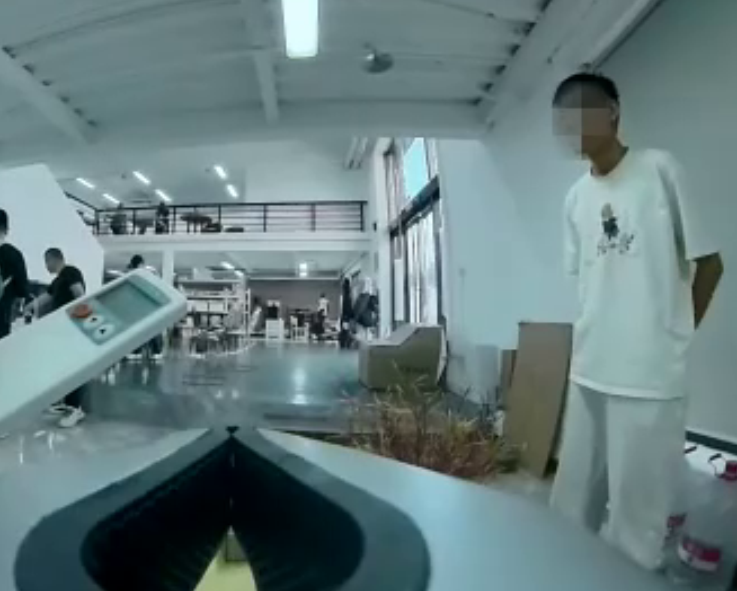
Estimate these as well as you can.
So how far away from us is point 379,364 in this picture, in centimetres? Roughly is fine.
about 347 centimetres

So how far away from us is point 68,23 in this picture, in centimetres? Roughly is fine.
about 113 centimetres

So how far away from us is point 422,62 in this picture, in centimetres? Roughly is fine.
about 228 centimetres

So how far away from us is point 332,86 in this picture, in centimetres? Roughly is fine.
about 246 centimetres

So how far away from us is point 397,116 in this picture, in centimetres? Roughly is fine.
about 277 centimetres

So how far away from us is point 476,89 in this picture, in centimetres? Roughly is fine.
about 266 centimetres

